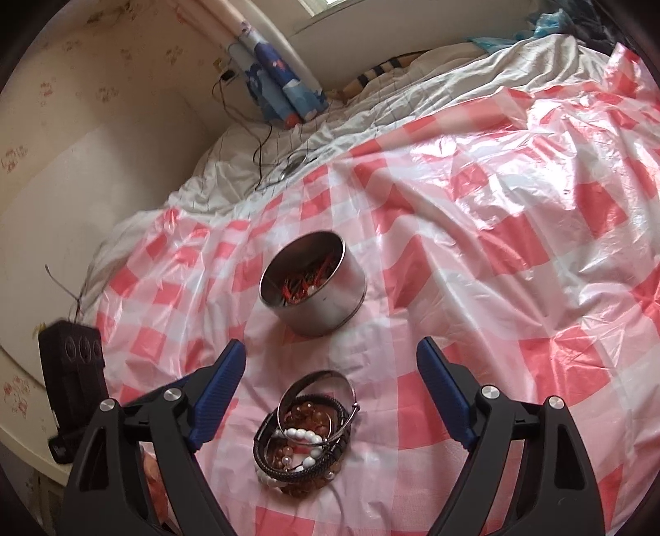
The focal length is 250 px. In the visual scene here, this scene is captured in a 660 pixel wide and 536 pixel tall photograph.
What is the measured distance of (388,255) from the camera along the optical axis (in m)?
0.252

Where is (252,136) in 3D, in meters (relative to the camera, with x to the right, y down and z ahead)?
(-0.291, -0.512, 0.797)

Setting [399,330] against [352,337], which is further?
[352,337]

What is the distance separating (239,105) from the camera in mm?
922

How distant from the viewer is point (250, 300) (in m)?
0.337

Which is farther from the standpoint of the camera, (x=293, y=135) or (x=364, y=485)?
(x=293, y=135)

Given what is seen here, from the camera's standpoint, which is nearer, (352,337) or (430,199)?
(352,337)

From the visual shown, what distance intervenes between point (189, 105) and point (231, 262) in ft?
3.750

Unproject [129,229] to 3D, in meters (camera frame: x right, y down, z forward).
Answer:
(-0.467, -0.108, 0.442)

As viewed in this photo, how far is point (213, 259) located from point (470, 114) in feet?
1.770

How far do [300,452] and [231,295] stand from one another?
257mm

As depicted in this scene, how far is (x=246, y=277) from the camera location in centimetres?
36.9

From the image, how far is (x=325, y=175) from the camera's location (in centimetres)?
45.4

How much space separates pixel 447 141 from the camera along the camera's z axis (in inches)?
12.78

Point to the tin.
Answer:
[315,284]

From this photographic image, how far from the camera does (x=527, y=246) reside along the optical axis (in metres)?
0.159

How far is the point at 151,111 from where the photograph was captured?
0.752m

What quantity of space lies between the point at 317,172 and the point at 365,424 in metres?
0.451
